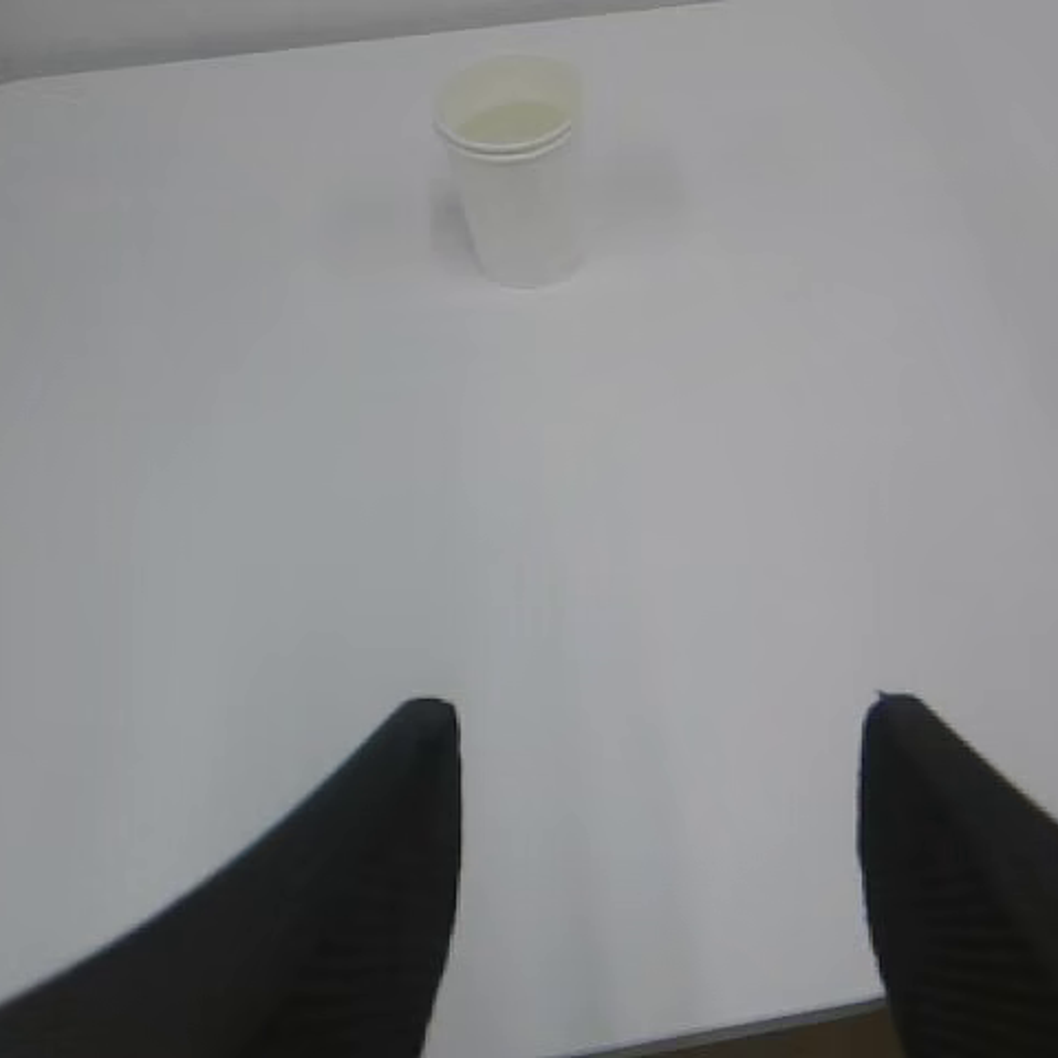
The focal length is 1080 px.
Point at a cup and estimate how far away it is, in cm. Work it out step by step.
Location: (505, 111)
Edge pixels: (508, 56), (508, 285)
Span in pixels = 285 - 56 = 229 px
Physical span ≈ 10.4 cm
Depth = focal length * physical span / span in pixels = 1080 * 10.4 / 229 = 49.0 cm
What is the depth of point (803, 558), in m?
0.425
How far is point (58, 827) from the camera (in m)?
0.367
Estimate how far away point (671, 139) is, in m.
0.601
